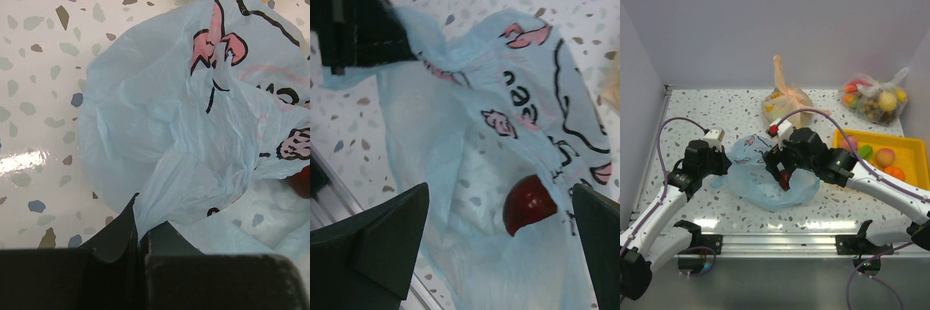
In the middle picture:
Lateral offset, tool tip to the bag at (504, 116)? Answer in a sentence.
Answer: The horizontal offset in the image from the tool tip to the bag at (504, 116) is 3 mm right.
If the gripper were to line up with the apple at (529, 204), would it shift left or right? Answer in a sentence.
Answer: In the photo, the apple at (529, 204) is found to the right of the gripper.
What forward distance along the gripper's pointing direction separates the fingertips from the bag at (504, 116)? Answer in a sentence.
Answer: The forward offset of the bag at (504, 116) from the gripper's fingertips along the gripper's axis is 113 mm.
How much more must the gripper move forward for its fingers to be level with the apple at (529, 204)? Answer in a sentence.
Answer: In the gripper's forward direction, the gap from the tips to the apple at (529, 204) measures 73 mm.
